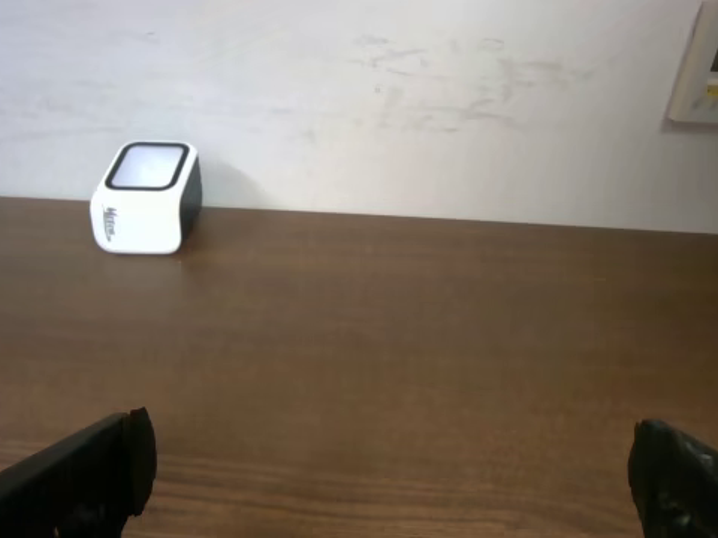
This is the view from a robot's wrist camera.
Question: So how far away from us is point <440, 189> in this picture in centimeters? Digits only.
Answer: 60.7

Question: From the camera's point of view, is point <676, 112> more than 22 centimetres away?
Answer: yep

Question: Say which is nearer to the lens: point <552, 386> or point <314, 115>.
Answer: point <552, 386>

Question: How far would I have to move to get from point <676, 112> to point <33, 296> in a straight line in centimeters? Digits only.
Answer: 68.9

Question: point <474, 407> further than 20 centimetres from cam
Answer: yep

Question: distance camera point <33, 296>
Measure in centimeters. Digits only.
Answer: 44.8

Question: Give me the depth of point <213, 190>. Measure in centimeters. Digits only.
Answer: 63.2

